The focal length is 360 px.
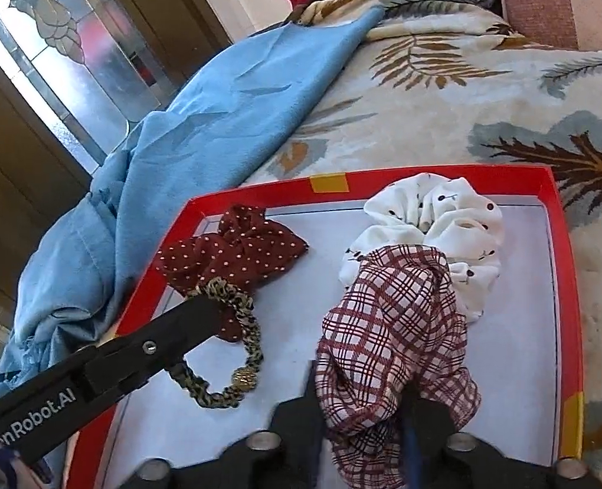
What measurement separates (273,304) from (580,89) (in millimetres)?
308

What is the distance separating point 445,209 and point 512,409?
3.82 inches

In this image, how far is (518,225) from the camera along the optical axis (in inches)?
6.62

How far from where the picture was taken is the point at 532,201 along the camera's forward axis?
0.171 m

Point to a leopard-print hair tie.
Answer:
(241, 318)

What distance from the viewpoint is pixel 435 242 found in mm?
154

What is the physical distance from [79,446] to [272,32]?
1.996 ft

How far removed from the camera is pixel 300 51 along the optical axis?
1.513 feet

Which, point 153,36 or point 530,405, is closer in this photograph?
point 530,405

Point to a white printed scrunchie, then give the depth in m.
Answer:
(440, 219), 0.158 m

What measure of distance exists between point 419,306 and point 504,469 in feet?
0.176

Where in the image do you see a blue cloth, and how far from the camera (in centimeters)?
[223,118], 44.6 centimeters

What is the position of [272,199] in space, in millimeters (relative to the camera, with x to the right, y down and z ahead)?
(-20, -32, 255)

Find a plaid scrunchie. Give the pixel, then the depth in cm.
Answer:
(394,331), 9.8 cm

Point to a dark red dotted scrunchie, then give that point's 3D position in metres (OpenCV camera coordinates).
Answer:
(234,248), at (-0.038, 0.002, 0.204)

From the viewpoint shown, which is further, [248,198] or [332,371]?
[248,198]

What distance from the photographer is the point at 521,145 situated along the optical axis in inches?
8.41

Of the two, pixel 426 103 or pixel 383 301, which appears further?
pixel 426 103

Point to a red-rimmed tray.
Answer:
[570,283]

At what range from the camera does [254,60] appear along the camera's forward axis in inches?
20.46

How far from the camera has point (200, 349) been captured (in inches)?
8.30

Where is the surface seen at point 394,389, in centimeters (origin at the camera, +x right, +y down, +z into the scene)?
(2.4, 3.8, 8.7)

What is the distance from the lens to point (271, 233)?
0.217m
